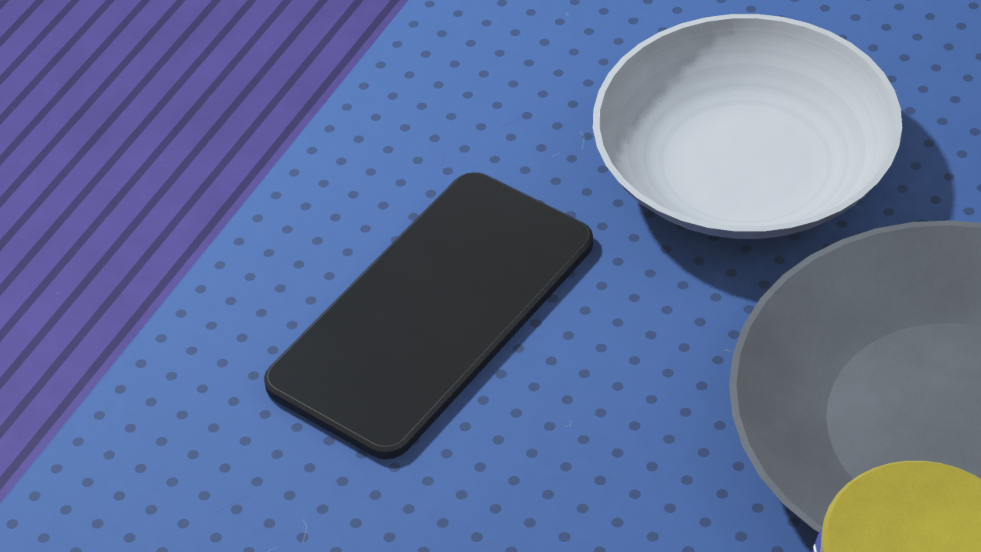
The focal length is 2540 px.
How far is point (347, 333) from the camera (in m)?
1.097
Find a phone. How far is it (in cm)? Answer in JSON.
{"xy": [428, 314], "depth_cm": 110.2}
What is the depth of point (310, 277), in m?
1.131
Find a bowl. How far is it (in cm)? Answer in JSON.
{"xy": [747, 125], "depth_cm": 117.4}
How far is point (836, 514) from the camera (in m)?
0.894
